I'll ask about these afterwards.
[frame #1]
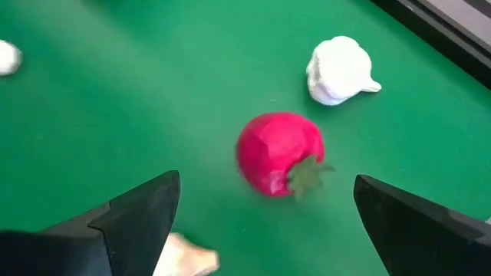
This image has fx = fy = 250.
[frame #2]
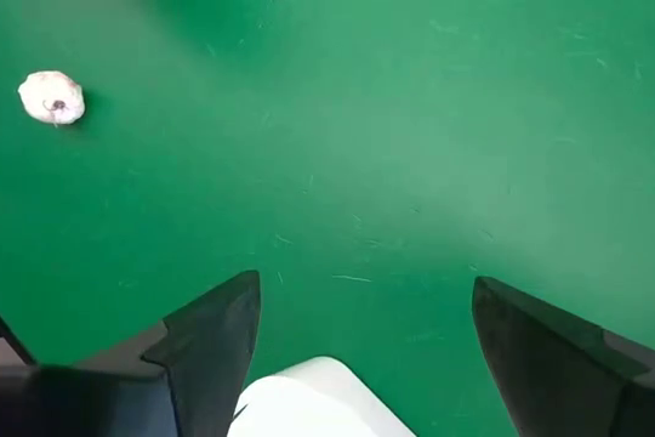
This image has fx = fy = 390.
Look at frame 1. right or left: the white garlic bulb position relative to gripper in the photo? right
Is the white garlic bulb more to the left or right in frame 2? left
